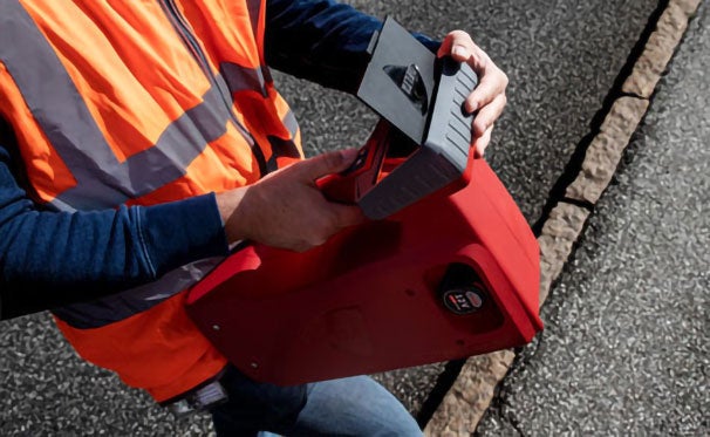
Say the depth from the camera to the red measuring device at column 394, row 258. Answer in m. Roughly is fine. Roughly 1.28 m
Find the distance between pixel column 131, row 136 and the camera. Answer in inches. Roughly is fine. Roughly 48 in
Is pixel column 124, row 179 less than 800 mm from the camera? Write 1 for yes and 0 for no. 0
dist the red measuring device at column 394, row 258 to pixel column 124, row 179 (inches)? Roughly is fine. Roughly 12 in
